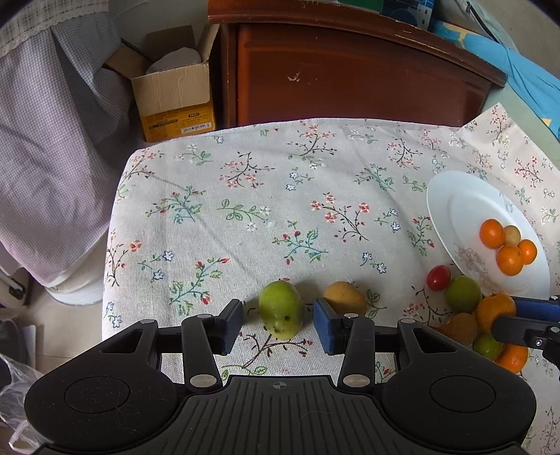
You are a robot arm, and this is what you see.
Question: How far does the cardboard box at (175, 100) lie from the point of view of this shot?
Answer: 34.8cm

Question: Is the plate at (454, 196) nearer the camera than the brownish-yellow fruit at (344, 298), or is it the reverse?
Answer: the brownish-yellow fruit

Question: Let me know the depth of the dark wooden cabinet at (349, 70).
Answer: 26.3cm

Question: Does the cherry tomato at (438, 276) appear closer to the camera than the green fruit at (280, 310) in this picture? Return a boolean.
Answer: false

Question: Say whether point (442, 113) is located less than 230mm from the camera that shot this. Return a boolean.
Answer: false

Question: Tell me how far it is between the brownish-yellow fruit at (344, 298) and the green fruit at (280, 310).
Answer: 4.0cm

